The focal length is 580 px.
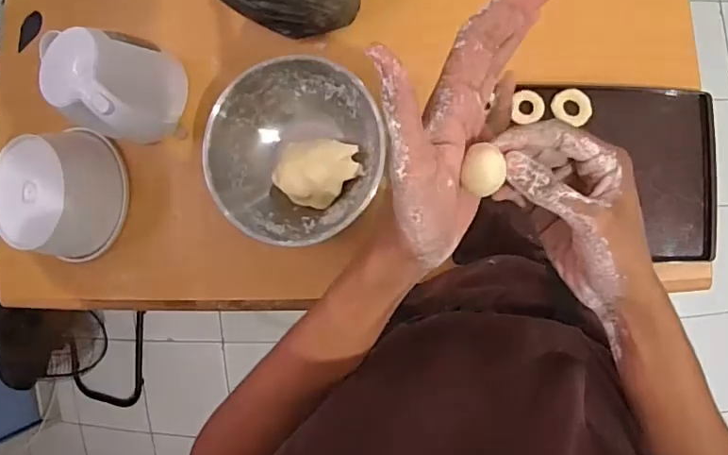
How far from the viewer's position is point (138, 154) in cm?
85.5

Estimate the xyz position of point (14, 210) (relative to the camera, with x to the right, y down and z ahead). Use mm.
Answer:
(-521, -23, 748)

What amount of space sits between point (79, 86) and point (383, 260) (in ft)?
1.718

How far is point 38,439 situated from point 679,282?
1.870 m

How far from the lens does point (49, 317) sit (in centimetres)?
150.4

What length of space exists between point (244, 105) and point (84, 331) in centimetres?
126.6

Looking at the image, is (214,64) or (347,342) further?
(214,64)

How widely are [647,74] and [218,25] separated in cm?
63.2

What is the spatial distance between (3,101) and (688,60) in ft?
3.763

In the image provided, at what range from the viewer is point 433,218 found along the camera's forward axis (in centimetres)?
29.6

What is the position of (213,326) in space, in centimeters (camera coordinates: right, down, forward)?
(-44.9, 29.1, 166.2)

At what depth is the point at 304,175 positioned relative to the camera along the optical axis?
0.782m

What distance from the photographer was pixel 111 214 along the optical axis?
85.0 cm

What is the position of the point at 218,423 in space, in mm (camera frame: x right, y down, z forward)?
(-105, 137, 385)

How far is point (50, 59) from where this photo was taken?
2.157ft

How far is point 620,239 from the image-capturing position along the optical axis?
12.64 inches

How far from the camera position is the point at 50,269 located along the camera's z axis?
89.0cm

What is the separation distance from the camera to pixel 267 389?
0.363 meters

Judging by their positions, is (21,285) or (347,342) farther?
(21,285)

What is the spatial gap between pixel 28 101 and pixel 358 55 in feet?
1.958
